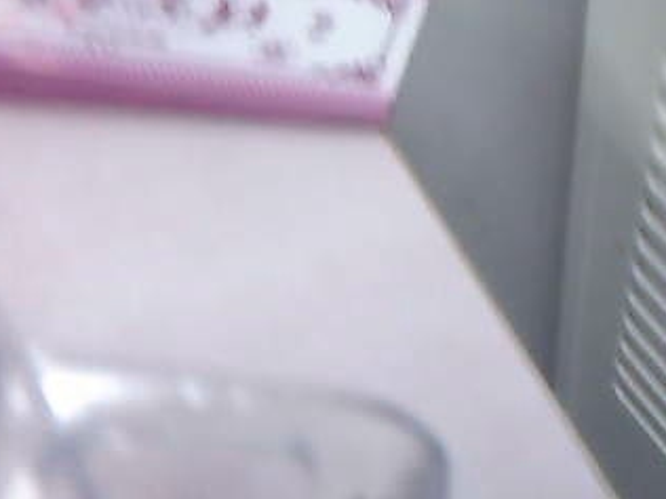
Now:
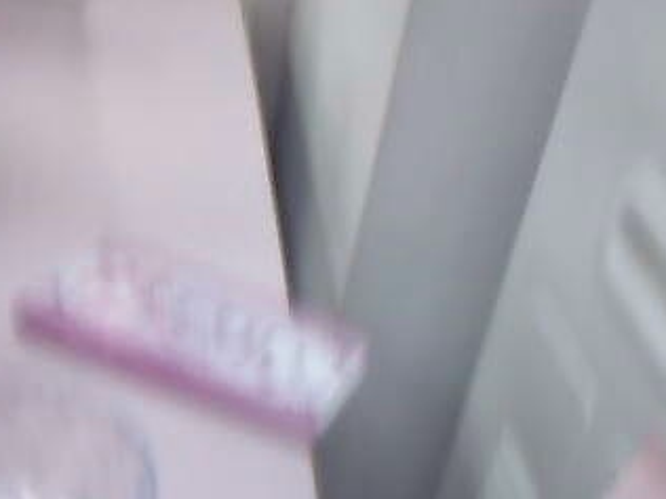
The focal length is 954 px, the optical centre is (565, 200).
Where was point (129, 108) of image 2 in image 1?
out of view
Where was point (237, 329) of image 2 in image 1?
[202, 7]
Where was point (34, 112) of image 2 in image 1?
out of view
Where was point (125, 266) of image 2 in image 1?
out of view
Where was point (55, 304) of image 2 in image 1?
out of view
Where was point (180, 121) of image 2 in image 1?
out of view
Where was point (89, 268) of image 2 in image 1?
out of view
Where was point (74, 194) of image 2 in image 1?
out of view
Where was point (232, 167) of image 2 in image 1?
out of view
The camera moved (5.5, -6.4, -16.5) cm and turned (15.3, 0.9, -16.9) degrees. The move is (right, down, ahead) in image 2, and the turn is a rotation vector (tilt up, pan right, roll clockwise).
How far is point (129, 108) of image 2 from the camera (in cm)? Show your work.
Match in image 1: out of view, so can't triangulate
Estimated depth: about 55.0 cm
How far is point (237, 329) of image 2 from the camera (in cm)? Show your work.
Match in image 1: (202, 7)
Lens distortion: small
Without the rotation = (202, 7) rotated by (-15.3, -0.9, 16.9) degrees = (230, 164)
Shift in y = 164 - 329 = -165 px
Pixels from centre = 164 - 200 = -36 px
Depth = (focal length * move down - pixels from centre * move ahead) / shift = (954 * (-6.4) - (-36) * (-16.5)) / (-165) = (-6105.6 - 594) / (-165) = -6699.6 / (-165) = 40.6 cm
